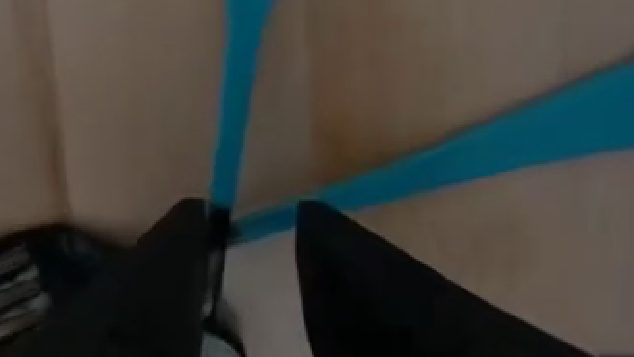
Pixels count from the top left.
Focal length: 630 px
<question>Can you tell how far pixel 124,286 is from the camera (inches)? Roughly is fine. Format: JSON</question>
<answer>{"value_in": 3}</answer>
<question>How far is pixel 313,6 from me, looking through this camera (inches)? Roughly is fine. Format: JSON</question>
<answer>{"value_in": 4}</answer>
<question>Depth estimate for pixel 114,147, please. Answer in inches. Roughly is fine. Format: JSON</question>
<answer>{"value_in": 4}</answer>
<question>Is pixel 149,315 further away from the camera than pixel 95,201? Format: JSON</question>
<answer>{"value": false}</answer>
